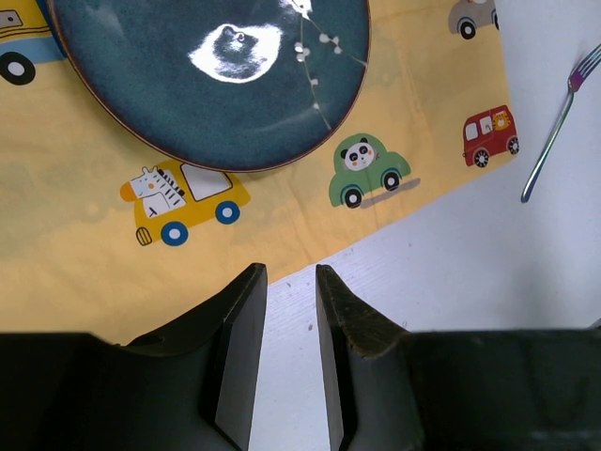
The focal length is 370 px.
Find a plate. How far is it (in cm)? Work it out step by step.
Pixel: (230, 85)
Endpoints: (87, 85), (360, 85)
Apparent size = 360 - 87 = 273 px
Physical size: about 18.8 cm
Depth = focal length * physical size / apparent size = 370 * 18.8 / 273 = 25.5 cm
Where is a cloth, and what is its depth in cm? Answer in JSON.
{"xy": [430, 121], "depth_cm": 35.6}
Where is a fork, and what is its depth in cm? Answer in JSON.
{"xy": [578, 80], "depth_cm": 44.5}
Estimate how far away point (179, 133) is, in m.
0.243
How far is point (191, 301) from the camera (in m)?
0.280
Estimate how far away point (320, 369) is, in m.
0.338
